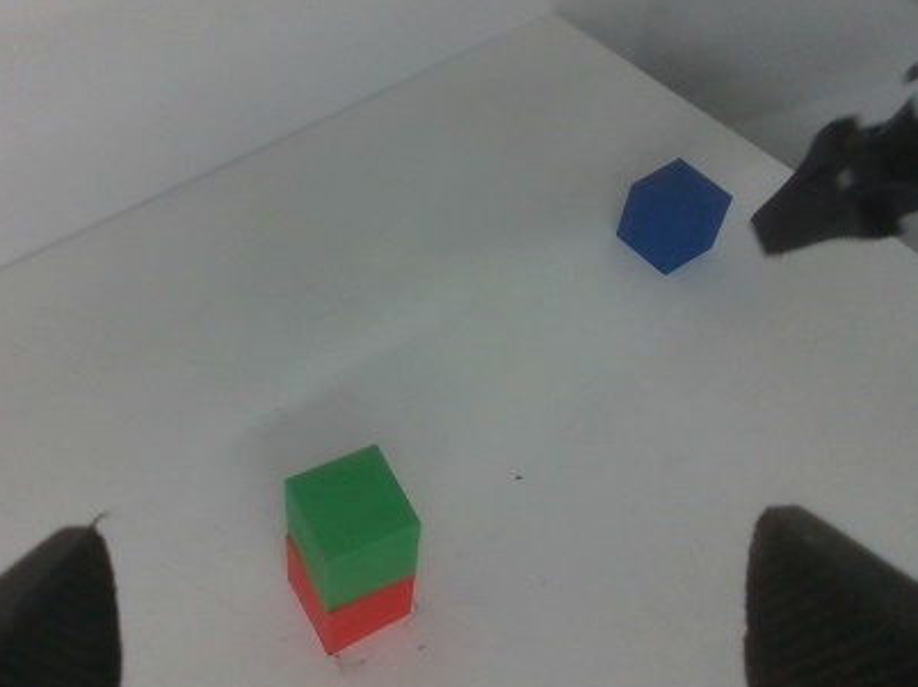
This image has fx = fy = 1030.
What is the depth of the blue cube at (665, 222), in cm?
69.3
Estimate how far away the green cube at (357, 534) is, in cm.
51.9
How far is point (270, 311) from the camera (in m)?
0.700
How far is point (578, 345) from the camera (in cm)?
68.4
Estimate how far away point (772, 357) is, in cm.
68.1
